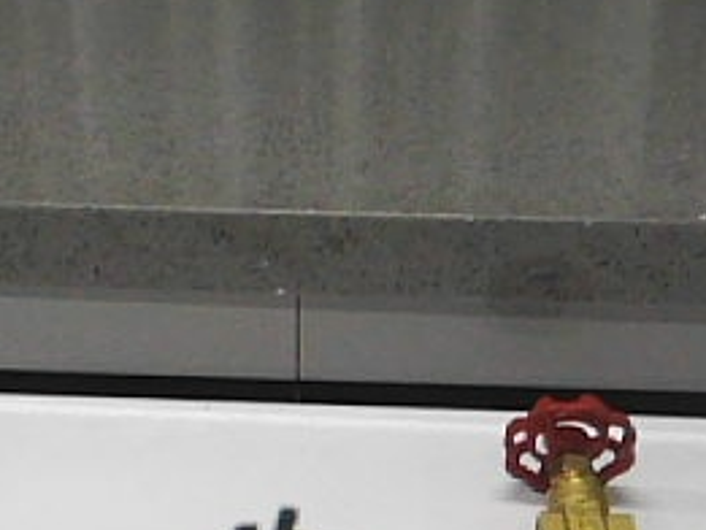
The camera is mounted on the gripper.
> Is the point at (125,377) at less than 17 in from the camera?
no
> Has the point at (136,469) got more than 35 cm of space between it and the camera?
yes
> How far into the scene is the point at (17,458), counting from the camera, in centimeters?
approx. 56.5 cm
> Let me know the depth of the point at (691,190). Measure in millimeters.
approx. 602 mm
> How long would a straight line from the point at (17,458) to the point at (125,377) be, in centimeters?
approx. 7.5 cm
